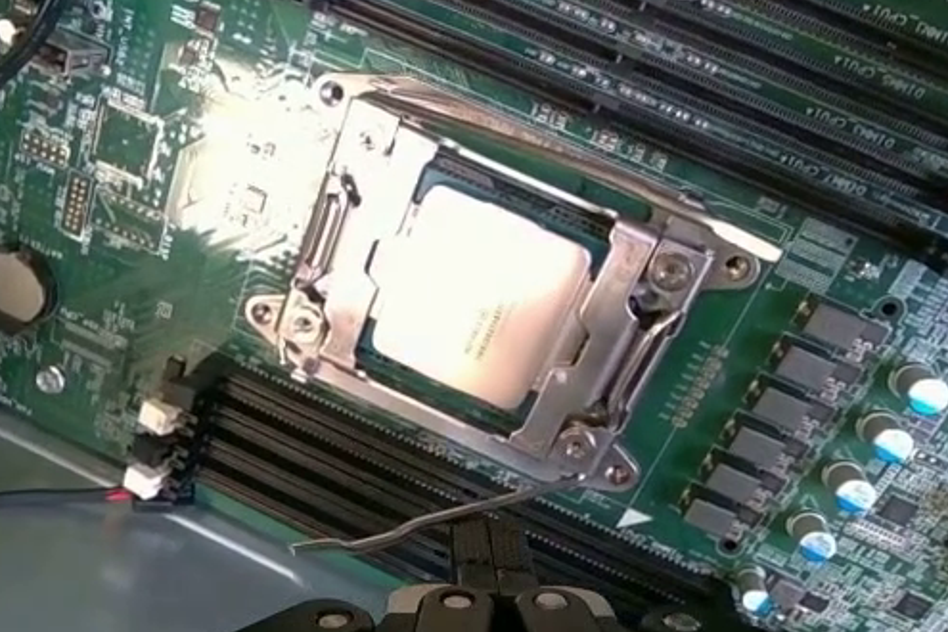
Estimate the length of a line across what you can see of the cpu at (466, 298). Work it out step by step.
Physical size ≈ 4.1 cm
Edge pixels: (428, 375), (510, 212)
Size in the image = √((510 - 428)² + (375 - 212)²) = 182 px
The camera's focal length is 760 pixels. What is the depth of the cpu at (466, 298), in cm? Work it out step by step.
Distance = focal length × physical size / size in the image = 760 × 4.1 / 182 = 17.1 cm
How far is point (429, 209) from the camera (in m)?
0.159
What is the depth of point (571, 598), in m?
0.110
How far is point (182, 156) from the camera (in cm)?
17.6
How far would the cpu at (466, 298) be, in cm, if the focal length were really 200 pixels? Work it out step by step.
Distance = focal length × physical size / size in the image = 200 × 4.1 / 182 = 4.5 cm
